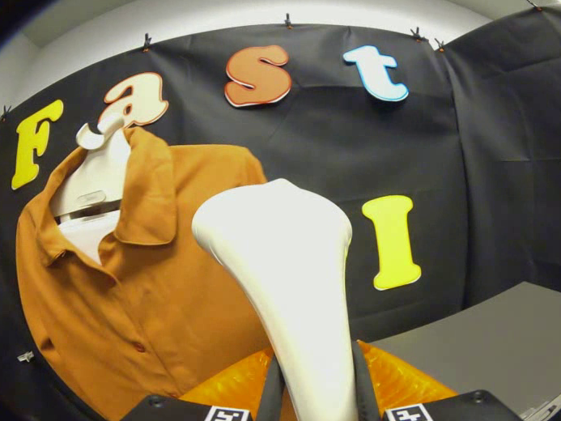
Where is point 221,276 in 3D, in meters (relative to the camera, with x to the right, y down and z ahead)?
(-0.061, 0.074, 0.255)

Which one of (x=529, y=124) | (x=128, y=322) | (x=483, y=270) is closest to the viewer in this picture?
(x=128, y=322)

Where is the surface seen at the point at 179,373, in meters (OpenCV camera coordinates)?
(-0.129, 0.211, 0.237)

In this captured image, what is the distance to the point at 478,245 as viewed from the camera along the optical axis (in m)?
0.756

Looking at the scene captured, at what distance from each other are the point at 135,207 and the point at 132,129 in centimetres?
13.6

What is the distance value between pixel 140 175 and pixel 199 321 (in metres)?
0.183

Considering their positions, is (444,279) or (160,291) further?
(444,279)

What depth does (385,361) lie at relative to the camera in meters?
0.096

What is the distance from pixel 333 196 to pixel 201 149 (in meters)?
0.507

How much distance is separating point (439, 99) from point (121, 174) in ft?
3.345

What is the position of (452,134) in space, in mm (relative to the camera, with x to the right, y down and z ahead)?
(616, -339, 791)

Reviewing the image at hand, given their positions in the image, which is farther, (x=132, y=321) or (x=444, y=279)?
(x=444, y=279)

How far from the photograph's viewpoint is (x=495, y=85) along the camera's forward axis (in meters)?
0.643

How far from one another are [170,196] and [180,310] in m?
0.134

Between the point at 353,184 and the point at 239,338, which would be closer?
the point at 239,338

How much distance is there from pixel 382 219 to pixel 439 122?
18.87 inches

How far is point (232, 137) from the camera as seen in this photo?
2.316 ft

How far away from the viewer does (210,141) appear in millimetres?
697

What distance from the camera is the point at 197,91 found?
2.264ft

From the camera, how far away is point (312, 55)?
735 millimetres

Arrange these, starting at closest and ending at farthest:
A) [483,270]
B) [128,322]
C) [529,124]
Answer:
1. [128,322]
2. [529,124]
3. [483,270]

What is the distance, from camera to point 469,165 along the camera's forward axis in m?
0.783

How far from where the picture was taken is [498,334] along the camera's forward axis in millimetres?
267
